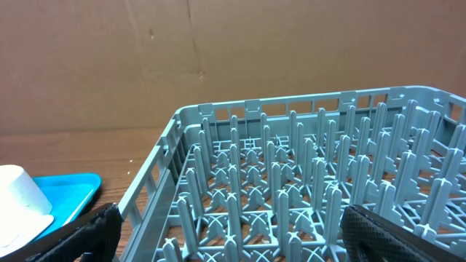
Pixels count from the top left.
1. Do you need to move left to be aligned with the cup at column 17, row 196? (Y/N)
Y
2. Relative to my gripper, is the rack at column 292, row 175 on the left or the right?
right
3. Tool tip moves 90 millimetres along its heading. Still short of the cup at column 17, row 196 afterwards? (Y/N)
Y
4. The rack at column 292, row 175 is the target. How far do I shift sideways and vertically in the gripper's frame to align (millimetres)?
Shift 93 millimetres right and 143 millimetres down.
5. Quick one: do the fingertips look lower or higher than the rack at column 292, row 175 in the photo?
In the photo, the fingertips appear lower than the rack at column 292, row 175.
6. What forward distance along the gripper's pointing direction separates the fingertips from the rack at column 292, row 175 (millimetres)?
The rack at column 292, row 175 is 231 millimetres ahead.
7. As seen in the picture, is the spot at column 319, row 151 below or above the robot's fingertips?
The spot at column 319, row 151 appears above the robot's fingertips in the picture.
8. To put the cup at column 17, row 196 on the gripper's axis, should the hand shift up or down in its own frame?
Move the gripper down.
